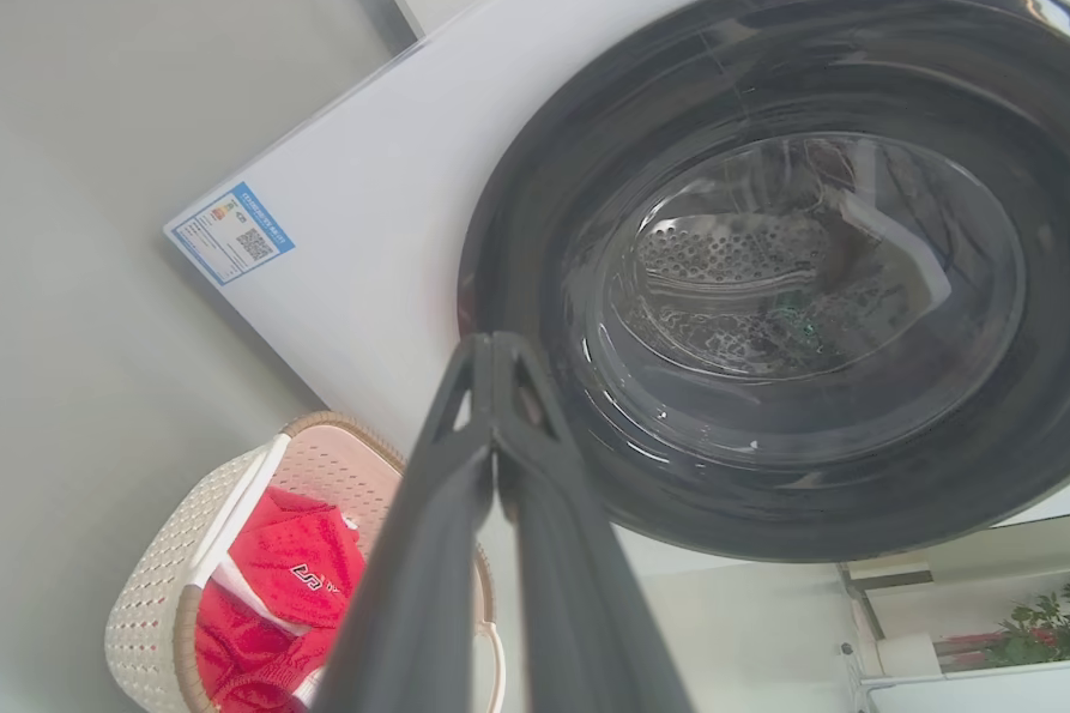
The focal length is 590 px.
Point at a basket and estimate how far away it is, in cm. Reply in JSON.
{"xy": [325, 459], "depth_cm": 53.7}
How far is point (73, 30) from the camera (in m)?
0.572
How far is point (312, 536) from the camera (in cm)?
52.9
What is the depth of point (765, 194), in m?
0.415
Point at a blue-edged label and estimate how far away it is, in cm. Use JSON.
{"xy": [234, 237], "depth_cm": 53.6}
